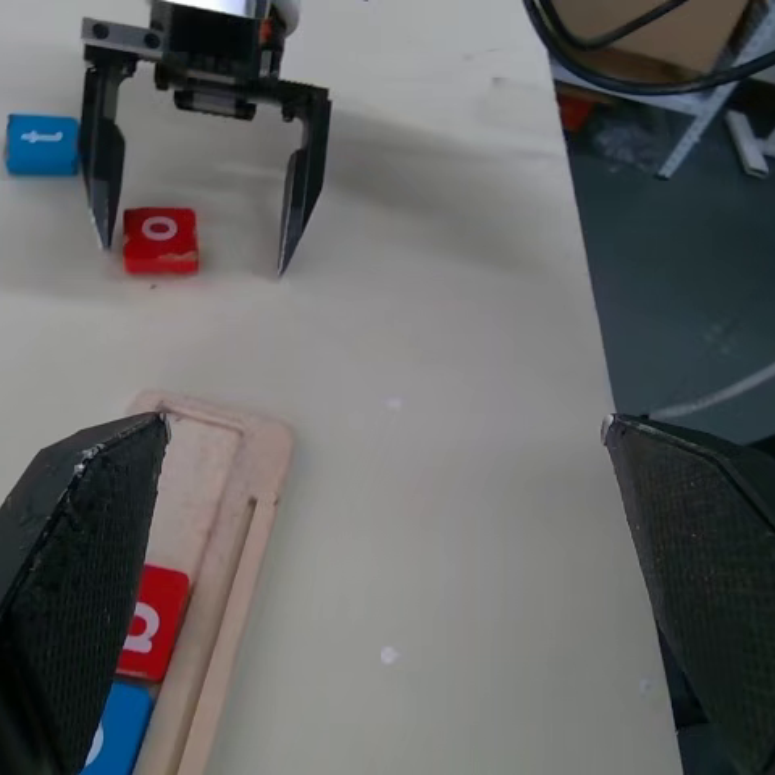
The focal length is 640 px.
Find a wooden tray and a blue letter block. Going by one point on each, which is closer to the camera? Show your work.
Wooden tray: pixel (226, 459), depth: about 22.3 cm
Blue letter block: pixel (41, 141), depth: about 27.7 cm
Comparison: 22.3 < 27.7
Answer: wooden tray
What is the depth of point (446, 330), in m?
0.278
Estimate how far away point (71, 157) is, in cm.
27.8
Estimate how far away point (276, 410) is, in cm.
24.1
